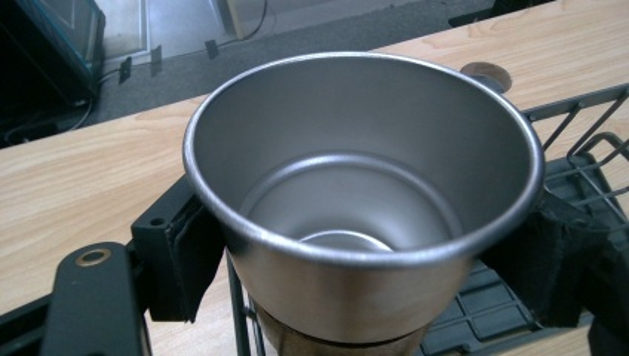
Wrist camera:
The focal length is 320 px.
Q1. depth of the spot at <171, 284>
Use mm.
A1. Roughly 69 millimeters.

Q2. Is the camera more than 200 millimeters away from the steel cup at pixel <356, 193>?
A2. No.

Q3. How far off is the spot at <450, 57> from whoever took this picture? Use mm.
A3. Roughly 337 millimeters.

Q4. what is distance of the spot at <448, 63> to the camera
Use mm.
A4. Roughly 331 millimeters.

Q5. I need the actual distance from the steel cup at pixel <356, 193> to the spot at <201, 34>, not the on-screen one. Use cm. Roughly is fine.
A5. Roughly 163 centimeters.

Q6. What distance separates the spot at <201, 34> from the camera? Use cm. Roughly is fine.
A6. Roughly 150 centimeters.

